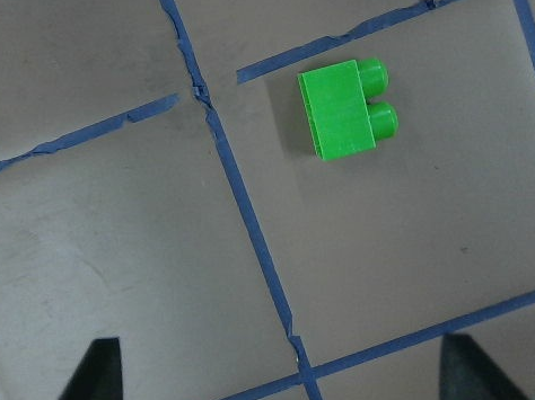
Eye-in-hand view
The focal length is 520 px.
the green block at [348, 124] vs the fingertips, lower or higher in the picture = Higher.
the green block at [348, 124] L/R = Right.
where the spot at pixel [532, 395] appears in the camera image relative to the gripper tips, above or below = Below.
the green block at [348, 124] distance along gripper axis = 20.5 centimeters.
